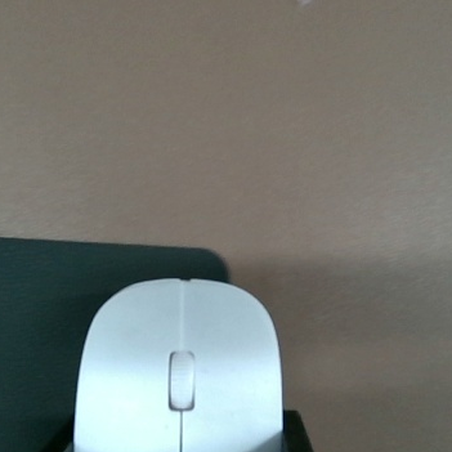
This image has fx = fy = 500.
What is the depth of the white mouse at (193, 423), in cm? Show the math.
True span ≈ 5.5 cm
Edge pixels: (75, 423), (281, 423)
Span in pixels = 281 - 75 = 206 px
Distance = focal length · true span / span in pixels = 500 · 5.5 / 206 = 13.3 cm
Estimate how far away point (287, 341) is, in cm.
19.0
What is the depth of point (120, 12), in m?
0.19
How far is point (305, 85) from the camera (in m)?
0.20
